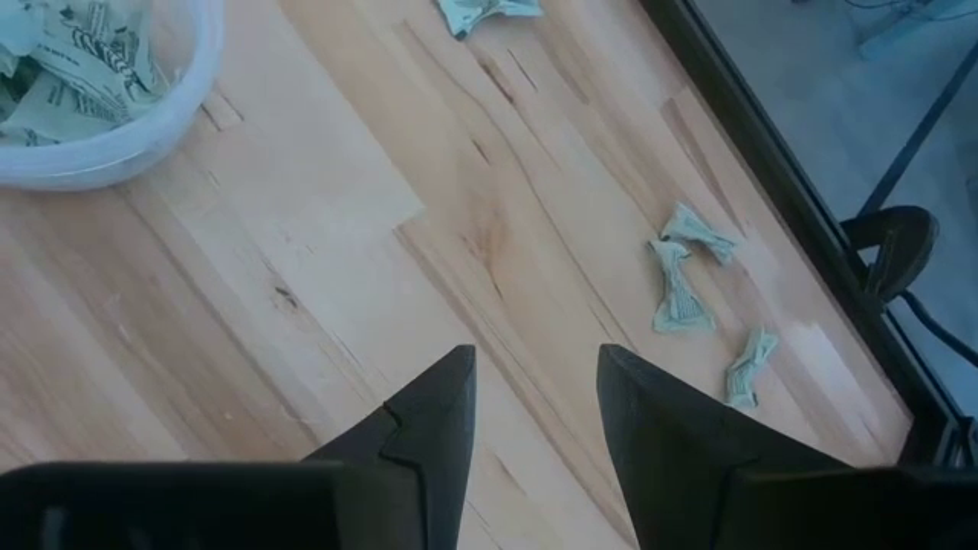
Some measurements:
(1) So is the pale green sachet at pixel (683, 313) left of the fingers, or right of them?
Solution: Right.
(2) Tool tip moves 7.6cm along its heading. Still short of the pale green sachet at pixel (683, 313) afterwards? Yes or no?
Solution: Yes
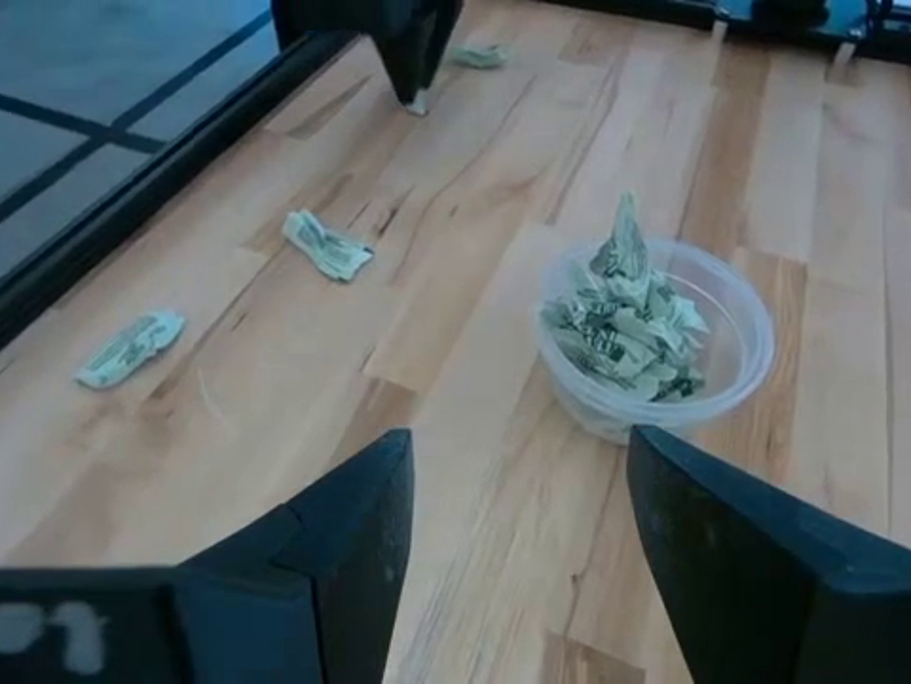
(3) So is the pale green sachet at pixel (338, 255) left of the fingers, or right of them?
Solution: Left.
(4) Tool tip moves 40cm along its heading. Still short of the pale green sachet at pixel (338, 255) afterwards? Yes or no?
Solution: No
